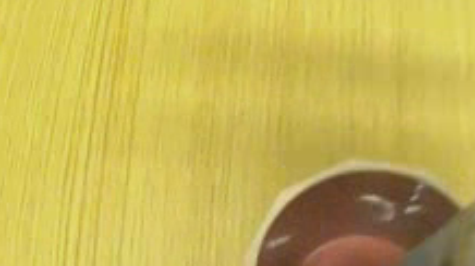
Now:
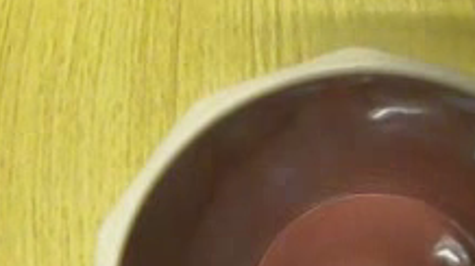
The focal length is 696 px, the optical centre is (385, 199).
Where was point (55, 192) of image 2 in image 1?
out of view
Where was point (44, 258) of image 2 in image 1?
[154, 14]
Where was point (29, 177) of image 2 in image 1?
out of view
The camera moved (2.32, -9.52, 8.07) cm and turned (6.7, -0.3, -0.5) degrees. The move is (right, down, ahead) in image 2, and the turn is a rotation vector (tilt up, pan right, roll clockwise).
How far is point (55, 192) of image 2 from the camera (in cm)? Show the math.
Same point in image 1: out of view, so can't triangulate
Depth by eye ≈ 26.6 cm
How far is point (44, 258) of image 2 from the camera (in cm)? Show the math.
Same point in image 1: (154, 14)
Lens distortion: too large to triangulate
Depth by eye ≈ 25.8 cm
